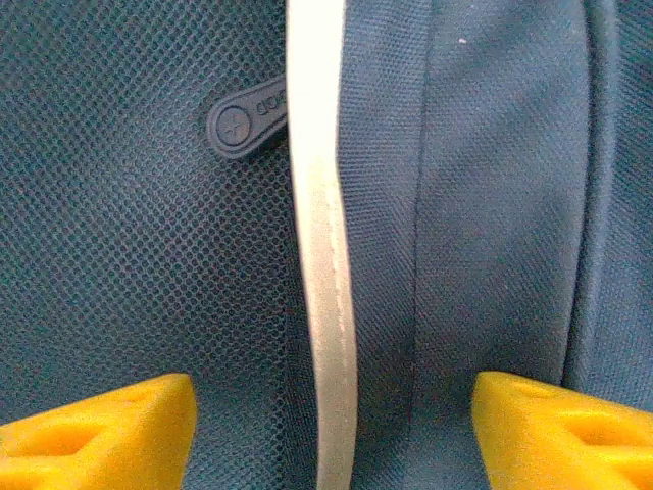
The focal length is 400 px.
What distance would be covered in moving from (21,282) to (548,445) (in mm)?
127

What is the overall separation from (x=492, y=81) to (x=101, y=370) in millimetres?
119

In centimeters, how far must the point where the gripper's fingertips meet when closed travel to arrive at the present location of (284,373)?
1.4

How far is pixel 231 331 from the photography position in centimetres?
10.1

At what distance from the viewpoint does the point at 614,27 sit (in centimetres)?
8.9

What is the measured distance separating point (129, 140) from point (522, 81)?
96 millimetres

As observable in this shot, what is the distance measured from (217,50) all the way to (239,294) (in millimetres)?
60

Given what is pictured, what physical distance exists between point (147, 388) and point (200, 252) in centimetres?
3.3

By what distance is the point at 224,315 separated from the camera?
0.101 meters

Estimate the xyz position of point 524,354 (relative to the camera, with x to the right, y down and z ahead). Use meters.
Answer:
(0.049, 0.027, 0.099)

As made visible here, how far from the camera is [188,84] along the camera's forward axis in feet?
0.320

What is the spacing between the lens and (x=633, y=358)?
98 millimetres

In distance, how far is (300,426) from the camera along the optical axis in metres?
0.098

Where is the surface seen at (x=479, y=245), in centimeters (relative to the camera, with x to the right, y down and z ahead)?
(3.7, 0.0, 9.6)

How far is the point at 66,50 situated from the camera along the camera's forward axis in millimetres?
99

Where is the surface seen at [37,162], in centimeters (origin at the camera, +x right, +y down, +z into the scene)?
(-7.5, -2.1, 10.3)

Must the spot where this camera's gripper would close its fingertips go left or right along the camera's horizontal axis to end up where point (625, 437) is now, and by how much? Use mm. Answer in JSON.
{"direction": "right", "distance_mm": 48}

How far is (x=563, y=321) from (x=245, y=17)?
0.106 meters

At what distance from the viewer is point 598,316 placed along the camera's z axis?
0.098 meters

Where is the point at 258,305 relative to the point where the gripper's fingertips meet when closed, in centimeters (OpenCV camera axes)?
(-1.9, -2.0, 0.6)

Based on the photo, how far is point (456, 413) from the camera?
101 mm
